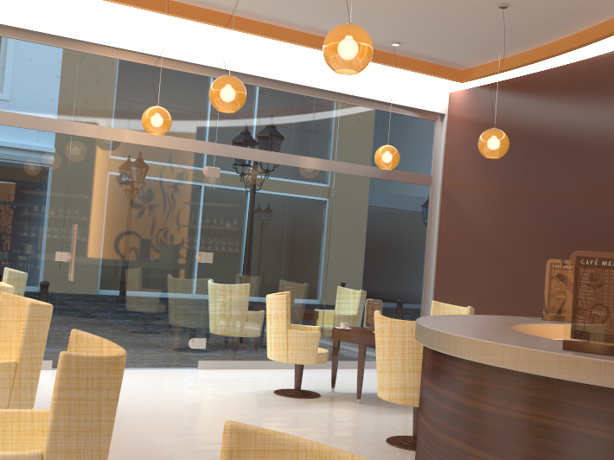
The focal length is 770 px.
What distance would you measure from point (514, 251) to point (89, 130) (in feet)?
16.7

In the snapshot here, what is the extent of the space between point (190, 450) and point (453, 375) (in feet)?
7.96

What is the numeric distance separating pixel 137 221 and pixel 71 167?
924 millimetres

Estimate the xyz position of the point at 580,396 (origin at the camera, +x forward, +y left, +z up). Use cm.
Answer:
(298, -107, -65)

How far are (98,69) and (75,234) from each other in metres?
1.80

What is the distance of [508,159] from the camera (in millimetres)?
9399

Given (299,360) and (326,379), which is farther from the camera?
(326,379)

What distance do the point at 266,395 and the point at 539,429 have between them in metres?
4.76

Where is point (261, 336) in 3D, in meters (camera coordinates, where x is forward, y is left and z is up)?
(9.29, 0.55, -1.29)

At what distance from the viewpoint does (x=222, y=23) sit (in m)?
8.45

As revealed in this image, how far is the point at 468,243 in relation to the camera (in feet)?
32.6

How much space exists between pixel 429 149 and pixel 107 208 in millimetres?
4481

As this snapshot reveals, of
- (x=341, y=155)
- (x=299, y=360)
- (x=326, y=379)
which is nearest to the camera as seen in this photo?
(x=299, y=360)

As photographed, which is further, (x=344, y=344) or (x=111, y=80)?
(x=344, y=344)

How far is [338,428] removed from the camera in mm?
6355

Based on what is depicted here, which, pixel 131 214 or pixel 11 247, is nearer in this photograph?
pixel 11 247

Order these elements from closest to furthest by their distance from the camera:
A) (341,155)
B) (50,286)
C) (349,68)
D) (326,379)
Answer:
(349,68) < (50,286) < (326,379) < (341,155)

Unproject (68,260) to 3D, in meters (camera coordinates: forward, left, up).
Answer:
(8.18, 2.54, -0.33)

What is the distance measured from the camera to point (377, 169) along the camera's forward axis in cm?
1007

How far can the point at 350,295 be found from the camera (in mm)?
9901

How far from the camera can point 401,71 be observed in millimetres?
9889

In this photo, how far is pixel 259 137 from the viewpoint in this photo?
30.4 feet

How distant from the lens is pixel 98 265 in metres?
8.33
